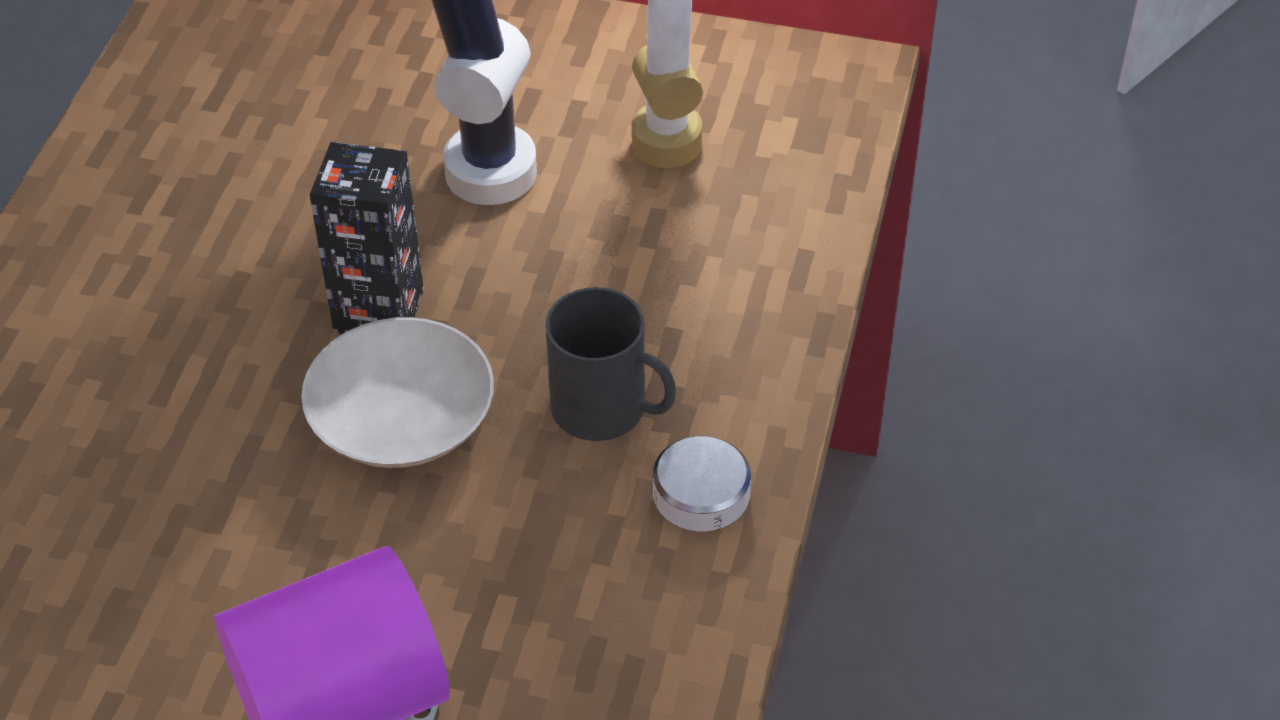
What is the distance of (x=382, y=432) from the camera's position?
1854mm

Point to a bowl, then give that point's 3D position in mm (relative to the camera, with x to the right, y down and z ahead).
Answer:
(397, 392), at (-221, 30, 1885)

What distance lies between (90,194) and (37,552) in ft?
1.439

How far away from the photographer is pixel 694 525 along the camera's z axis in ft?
5.821

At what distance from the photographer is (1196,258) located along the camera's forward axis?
2.965 meters

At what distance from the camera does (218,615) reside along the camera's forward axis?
1068 millimetres

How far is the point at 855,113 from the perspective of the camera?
7.002 feet

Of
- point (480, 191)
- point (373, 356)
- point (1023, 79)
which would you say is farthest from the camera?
point (1023, 79)

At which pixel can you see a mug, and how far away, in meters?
(605, 382), 1.792 meters

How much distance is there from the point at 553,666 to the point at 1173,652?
1.108 meters

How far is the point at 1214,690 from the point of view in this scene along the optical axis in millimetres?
2494

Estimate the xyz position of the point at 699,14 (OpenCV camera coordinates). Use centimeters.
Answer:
(6.4, -37.4, 223.9)

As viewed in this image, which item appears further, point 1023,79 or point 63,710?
point 1023,79

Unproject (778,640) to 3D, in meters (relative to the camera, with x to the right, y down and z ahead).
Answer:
(0.115, 0.233, 1.713)

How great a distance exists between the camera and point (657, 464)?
70.51 inches

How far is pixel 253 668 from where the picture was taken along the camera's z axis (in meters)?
1.040

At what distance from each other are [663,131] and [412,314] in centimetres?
32.4

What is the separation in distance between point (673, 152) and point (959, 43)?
4.386 ft

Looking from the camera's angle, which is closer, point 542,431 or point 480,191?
point 542,431
